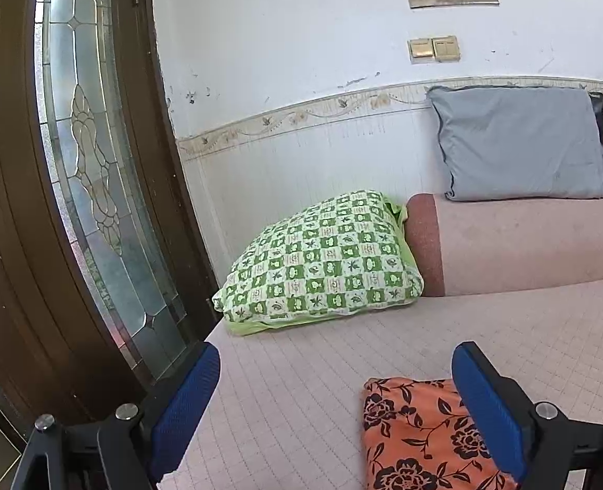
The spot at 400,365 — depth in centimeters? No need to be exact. 59 cm.
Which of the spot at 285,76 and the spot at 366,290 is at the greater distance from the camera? The spot at 285,76.
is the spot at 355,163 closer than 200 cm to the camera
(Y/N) Y.
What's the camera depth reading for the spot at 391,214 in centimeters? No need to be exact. 94 cm.
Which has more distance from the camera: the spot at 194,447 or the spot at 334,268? The spot at 334,268.
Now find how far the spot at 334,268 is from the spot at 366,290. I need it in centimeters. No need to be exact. 9 cm.
